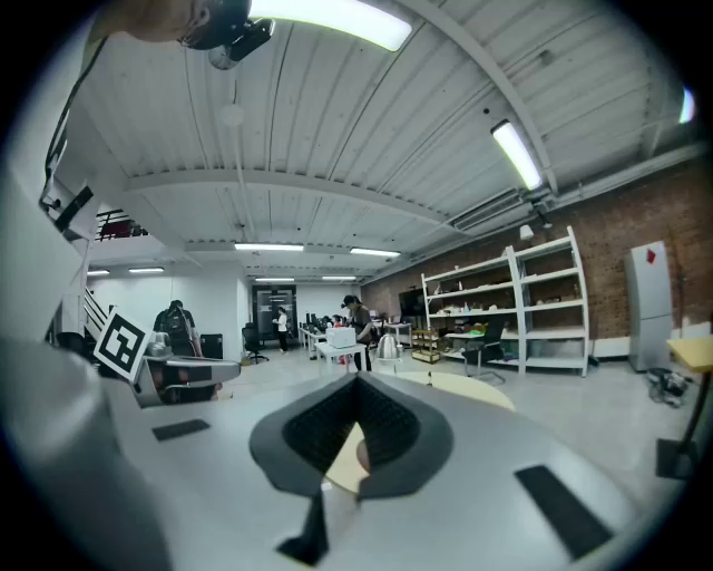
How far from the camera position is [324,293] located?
18.965 feet

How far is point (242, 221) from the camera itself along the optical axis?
2415 mm

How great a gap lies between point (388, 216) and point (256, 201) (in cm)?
215.3

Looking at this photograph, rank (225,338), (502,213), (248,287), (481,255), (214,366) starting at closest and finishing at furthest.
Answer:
(214,366) < (502,213) < (481,255) < (225,338) < (248,287)

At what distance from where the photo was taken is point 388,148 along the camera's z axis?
146.6 cm

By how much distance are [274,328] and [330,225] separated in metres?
4.055

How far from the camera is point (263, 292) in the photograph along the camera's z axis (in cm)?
524.3

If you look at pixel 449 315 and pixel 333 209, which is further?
pixel 449 315

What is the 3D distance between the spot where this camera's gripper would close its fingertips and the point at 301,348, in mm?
6085

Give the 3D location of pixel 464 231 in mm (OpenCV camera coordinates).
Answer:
(2058, -1082, 2815)

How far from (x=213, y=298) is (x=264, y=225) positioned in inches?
101.62

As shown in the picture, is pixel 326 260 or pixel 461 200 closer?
pixel 461 200

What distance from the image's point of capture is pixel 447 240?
3.836 metres

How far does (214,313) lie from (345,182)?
428.0cm

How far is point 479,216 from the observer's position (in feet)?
7.790

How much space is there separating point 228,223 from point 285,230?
3.380 feet

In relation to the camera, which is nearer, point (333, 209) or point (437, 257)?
point (333, 209)

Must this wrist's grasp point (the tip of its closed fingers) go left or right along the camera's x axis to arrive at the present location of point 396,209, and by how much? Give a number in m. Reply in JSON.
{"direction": "right", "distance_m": 0.587}

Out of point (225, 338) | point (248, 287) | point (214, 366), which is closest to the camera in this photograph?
point (214, 366)

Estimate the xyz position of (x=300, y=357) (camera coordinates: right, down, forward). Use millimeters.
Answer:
(-1615, 1995, 4482)

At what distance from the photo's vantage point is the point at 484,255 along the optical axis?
9.663ft

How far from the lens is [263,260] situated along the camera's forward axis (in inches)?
167.23

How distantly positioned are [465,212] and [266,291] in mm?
5806

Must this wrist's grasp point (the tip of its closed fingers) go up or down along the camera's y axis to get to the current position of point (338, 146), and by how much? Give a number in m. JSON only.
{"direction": "up", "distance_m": 1.490}

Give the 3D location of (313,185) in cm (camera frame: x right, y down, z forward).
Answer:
(-50.8, -120.7, 177.5)

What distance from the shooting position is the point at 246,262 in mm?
4223

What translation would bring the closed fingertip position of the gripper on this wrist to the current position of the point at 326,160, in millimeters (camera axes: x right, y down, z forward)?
(-319, -1457, 1465)
